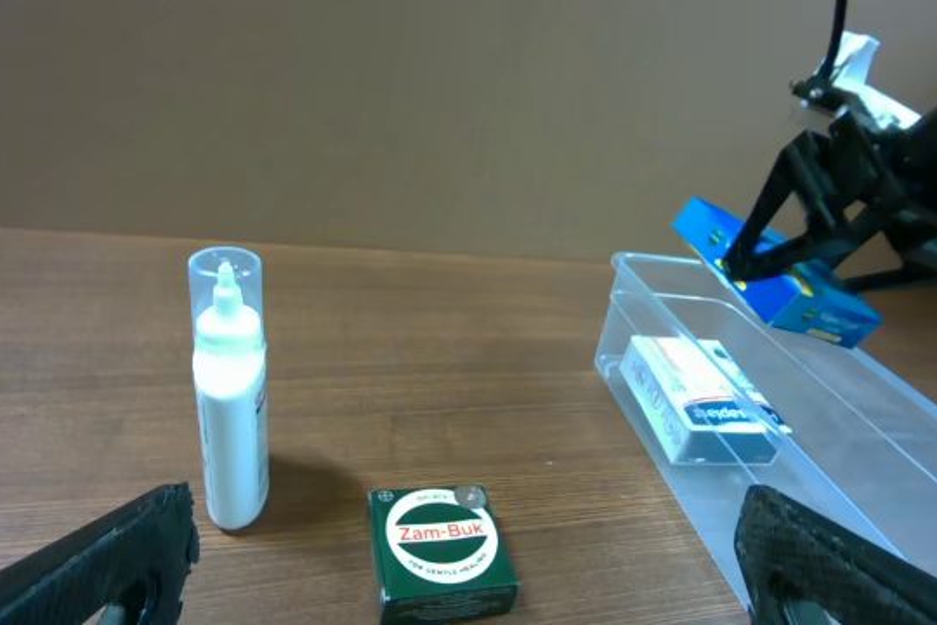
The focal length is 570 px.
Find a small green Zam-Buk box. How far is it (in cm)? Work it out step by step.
Location: (446, 580)
Opposite edges: (373, 560), (503, 546)
Span in pixels = sqrt((503 - 373)^2 + (560 - 546)^2) = 131 px
Real span: about 6.3 cm
Depth = focal length * real span / span in pixels = 570 * 6.3 / 131 = 27.4 cm
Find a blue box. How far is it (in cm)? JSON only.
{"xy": [802, 302], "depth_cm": 31.4}
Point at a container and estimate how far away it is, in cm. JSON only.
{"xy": [882, 462], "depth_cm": 35.1}
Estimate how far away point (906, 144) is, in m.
0.28
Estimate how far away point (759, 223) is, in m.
0.33
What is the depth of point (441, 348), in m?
0.47
